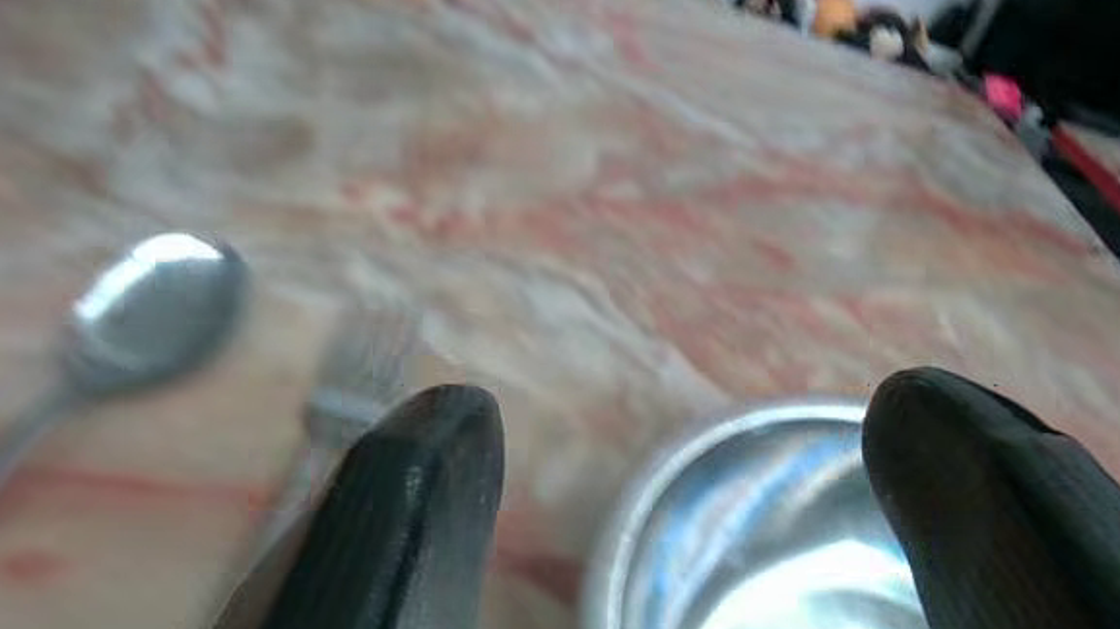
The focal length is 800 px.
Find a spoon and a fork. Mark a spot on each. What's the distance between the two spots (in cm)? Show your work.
Spoon: pixel (158, 315), depth ≈ 22.0 cm
Fork: pixel (360, 383), depth ≈ 24.1 cm
Gap across the image ≈ 5.3 cm
Depth gap = 24.1 - 22.0 = 2.1 cm
Distance = sqrt(gap across the image^2 + depth gap^2) = sqrt(5.3^2 + 2.1^2) = 5.7 cm
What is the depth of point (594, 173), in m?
0.403
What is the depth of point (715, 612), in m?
0.201
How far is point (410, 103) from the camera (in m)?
0.407
